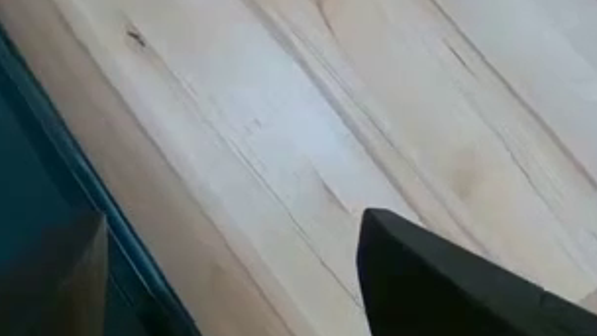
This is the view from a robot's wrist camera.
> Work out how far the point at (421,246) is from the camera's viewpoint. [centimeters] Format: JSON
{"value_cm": 9.4}
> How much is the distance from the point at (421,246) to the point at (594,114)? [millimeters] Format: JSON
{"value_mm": 257}
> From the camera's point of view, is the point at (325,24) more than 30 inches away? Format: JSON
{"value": false}
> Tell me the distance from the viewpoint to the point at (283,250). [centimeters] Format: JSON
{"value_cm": 29.7}
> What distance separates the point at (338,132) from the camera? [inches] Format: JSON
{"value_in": 12.1}
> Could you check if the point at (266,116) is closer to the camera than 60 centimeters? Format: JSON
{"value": true}
